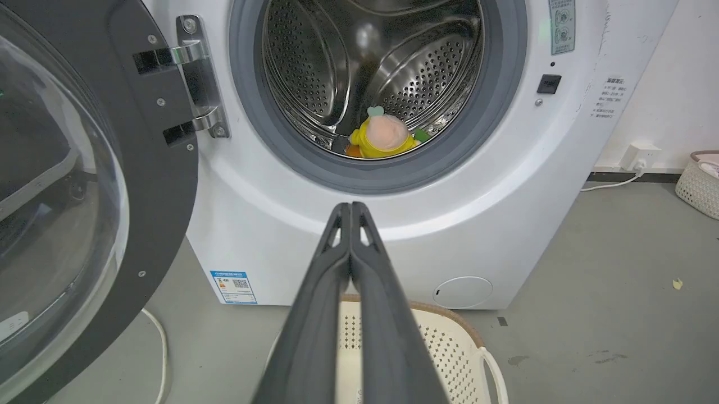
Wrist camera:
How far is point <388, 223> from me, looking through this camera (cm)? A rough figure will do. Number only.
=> 45
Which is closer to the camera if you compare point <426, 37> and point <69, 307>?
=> point <69, 307>
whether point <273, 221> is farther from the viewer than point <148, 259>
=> Yes.
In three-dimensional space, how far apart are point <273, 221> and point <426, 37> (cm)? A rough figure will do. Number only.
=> 52
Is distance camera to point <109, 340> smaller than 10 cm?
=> No.
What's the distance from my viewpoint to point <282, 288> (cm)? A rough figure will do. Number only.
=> 54
